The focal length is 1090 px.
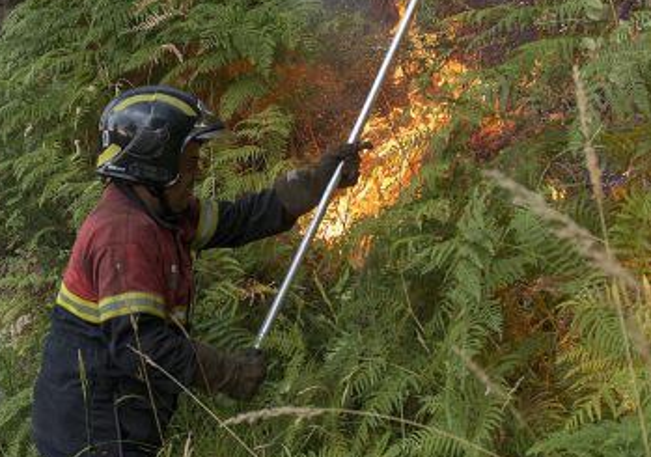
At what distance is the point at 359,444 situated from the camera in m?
3.97

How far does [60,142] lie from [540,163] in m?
3.01

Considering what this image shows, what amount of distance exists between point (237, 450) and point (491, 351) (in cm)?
118

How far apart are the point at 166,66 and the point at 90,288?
96.4 inches

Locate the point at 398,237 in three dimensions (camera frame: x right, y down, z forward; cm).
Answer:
(29, 4, 426)

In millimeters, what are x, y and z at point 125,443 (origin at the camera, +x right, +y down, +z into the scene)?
(-733, 789, 4073)

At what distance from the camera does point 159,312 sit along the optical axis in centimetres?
387

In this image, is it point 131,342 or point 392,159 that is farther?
point 392,159

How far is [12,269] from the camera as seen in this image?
6.89 meters

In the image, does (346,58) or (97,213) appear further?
(346,58)

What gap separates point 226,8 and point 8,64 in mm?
1617

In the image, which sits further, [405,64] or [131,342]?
[405,64]

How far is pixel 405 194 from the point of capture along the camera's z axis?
4.43m

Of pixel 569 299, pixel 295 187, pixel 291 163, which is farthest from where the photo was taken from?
pixel 291 163

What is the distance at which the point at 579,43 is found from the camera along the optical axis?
4.40m

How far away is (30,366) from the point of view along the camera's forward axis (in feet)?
19.4

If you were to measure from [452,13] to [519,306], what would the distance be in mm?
2458

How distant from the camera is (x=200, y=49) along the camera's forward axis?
5.73 metres

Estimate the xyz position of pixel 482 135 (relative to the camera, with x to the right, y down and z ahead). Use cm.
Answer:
(67, -40, 465)

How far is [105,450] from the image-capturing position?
4021 millimetres

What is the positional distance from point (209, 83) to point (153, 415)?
2423mm

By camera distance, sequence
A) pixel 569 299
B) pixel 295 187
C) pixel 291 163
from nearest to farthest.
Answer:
pixel 569 299 → pixel 295 187 → pixel 291 163

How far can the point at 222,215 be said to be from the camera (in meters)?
4.44
